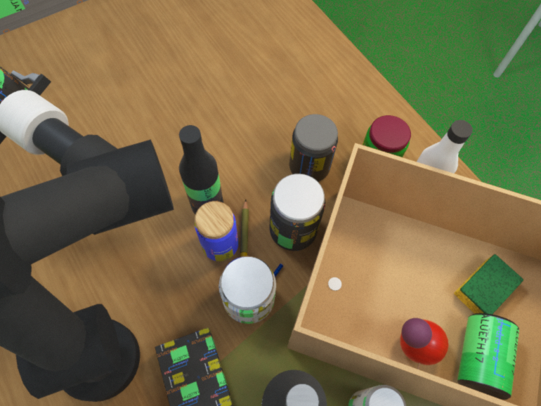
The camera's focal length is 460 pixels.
How far does the camera sit from the bottle at (198, 170) (cm)? Answer: The range from the camera to the bottle at (198, 170) is 69.1 cm.
the depth at the surface at (57, 123) (cm)? Answer: The camera sees the surface at (57, 123) at a depth of 59.1 cm.
Is it the can at (489, 355) or the surface at (40, 277) that's closer to the camera? Answer: Of the can at (489, 355) and the surface at (40, 277), nearest the camera position is the can at (489, 355).
Is the camera more than 160 cm away from the jar at (216, 230)? (Y/N) Answer: N
Find the depth of the surface at (93, 353). (in cm) Answer: In camera coordinates, the surface at (93, 353) has a depth of 57.3 cm.
